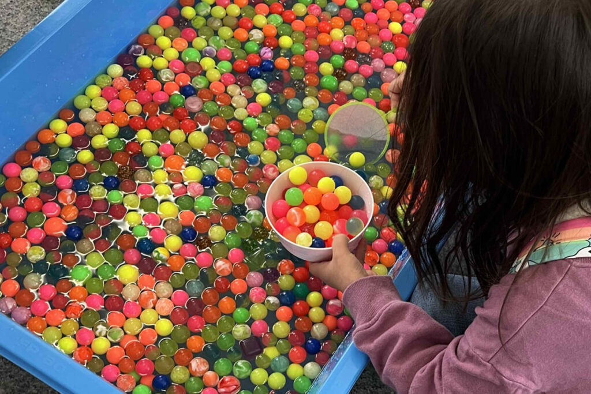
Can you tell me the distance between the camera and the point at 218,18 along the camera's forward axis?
3.60 feet

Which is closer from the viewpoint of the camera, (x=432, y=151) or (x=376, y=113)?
(x=432, y=151)

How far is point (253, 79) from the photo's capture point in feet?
3.43

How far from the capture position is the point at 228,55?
1057mm

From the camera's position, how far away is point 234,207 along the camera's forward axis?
36.9 inches

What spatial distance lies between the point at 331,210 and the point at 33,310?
0.46 metres

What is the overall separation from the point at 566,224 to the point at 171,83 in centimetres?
71

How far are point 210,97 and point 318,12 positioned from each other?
29cm

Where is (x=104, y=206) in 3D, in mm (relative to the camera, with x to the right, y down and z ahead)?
(-300, 15, 917)

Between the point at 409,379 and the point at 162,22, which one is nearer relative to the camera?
the point at 409,379

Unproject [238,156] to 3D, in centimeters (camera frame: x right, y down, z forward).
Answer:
(-10, -7, 98)

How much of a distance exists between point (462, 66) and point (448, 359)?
31 centimetres

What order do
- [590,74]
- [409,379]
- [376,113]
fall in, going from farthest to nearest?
1. [376,113]
2. [409,379]
3. [590,74]

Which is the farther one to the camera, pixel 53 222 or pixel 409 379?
pixel 53 222

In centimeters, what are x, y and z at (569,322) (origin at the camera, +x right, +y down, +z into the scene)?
(24, 11, 52)

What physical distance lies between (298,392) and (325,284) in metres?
0.16

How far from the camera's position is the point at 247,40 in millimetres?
1087

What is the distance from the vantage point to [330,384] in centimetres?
75

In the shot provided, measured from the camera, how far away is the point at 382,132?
99 cm

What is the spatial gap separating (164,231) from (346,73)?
1.44 feet

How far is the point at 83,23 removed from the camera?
0.96 metres

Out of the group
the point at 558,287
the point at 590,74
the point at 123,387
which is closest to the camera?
the point at 590,74

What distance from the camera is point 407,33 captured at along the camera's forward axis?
1.13 m
